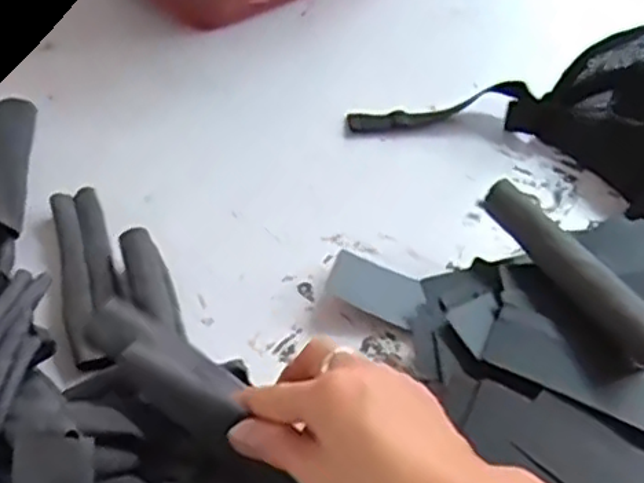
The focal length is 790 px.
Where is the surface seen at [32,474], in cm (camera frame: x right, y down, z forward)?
(-13.6, 10.9, 37.2)

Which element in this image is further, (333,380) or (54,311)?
(54,311)

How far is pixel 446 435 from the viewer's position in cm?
36.3

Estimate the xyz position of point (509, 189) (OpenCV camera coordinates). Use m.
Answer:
(0.127, -0.035, 0.532)

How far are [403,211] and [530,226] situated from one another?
0.113 meters

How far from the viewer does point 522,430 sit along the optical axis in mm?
471

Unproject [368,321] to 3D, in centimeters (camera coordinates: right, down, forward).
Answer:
(3.2, 5.5, 53.9)

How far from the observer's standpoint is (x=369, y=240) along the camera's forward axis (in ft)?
1.941

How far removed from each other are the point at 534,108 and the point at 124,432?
1.356ft

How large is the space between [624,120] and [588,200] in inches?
3.38

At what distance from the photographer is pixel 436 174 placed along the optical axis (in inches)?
25.32

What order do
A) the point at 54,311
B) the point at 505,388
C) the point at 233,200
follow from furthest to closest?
the point at 233,200 > the point at 54,311 > the point at 505,388

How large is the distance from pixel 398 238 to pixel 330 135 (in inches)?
4.43

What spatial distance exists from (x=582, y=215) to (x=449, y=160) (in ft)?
0.382

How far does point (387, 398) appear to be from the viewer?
363 millimetres

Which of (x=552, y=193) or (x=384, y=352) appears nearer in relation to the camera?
(x=384, y=352)

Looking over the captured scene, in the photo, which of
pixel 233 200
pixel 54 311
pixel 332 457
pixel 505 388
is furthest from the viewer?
pixel 233 200

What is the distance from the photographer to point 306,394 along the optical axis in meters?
0.360

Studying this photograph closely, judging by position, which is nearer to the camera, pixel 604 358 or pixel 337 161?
pixel 604 358

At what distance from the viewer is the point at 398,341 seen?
0.528m

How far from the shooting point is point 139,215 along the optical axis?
0.600 m

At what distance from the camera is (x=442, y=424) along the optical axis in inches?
14.48

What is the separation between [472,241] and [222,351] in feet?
0.662
